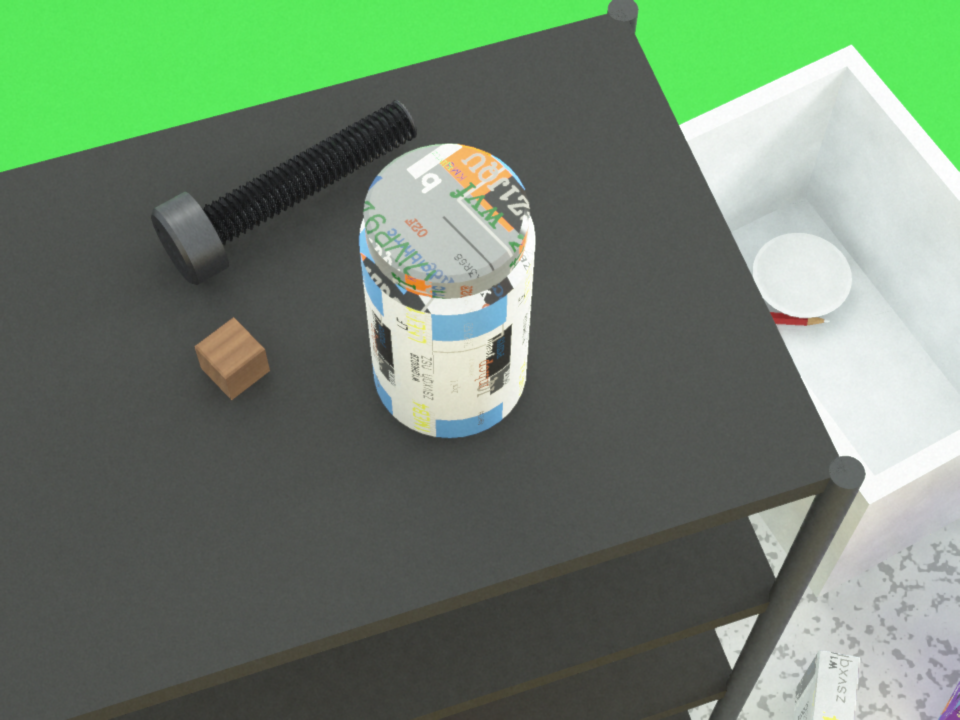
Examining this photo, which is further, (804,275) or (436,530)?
(804,275)

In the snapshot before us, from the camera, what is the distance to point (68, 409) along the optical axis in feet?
2.247

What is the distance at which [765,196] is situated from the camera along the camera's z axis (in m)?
1.266

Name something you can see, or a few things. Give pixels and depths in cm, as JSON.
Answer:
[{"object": "jar", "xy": [448, 288], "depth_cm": 57.1}, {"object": "bolt", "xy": [272, 192], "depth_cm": 70.7}]

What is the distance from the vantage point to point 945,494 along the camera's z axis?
108.6 cm

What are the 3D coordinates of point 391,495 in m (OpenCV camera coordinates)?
(-0.037, 0.056, 0.667)

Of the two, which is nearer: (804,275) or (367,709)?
(367,709)

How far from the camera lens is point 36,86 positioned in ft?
7.796

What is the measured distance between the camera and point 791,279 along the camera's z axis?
1257 millimetres

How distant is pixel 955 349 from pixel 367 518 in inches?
26.37

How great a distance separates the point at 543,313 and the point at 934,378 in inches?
23.95

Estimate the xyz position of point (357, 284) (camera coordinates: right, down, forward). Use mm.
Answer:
(-54, -33, 715)

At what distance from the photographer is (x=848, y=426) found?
47.50 inches

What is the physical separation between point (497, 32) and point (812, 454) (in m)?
1.836

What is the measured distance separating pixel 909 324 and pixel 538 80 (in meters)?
0.571

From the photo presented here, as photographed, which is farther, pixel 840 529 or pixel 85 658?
pixel 840 529

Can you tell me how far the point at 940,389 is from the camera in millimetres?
1222

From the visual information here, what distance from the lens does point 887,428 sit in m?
1.206
